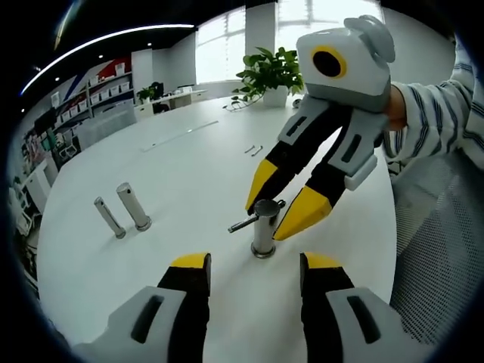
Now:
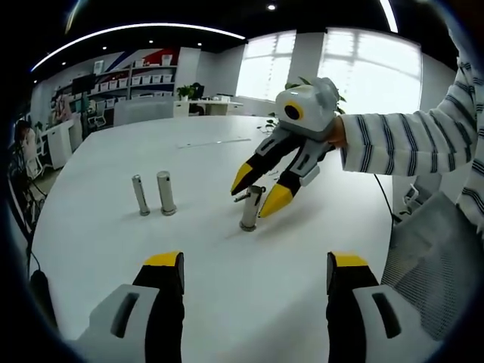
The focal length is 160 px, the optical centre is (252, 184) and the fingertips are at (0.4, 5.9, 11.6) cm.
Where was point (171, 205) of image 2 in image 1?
[143, 218]
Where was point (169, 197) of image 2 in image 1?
[137, 209]
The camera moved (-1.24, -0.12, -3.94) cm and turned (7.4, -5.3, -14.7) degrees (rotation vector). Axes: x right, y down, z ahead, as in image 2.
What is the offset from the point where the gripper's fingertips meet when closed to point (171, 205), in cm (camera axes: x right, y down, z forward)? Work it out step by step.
In image 1: (143, 218)
Lens distortion: too large to triangulate
Depth ≈ 21.5 cm
Right of the camera ≈ -12.1 cm
Down from the camera ≈ 3.1 cm
From the fingertips = (right, down, depth) - fingertips = (-12.1, 3.1, 21.5) - (0.4, 5.9, 11.6) = (-12.5, -2.8, 9.9) cm
If I closed now, would that point be between the fingertips? no
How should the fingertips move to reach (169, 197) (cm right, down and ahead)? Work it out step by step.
In image 1: (137, 209)
Lens distortion: too large to triangulate
Depth ≈ 20.6 cm
Right of the camera ≈ -12.0 cm
Down from the camera ≈ 1.8 cm
From the fingertips = (right, down, depth) - fingertips = (-12.0, 1.8, 20.6) - (0.4, 5.9, 11.6) = (-12.4, -4.1, 9.0) cm
If I closed now, would that point be between the fingertips? no
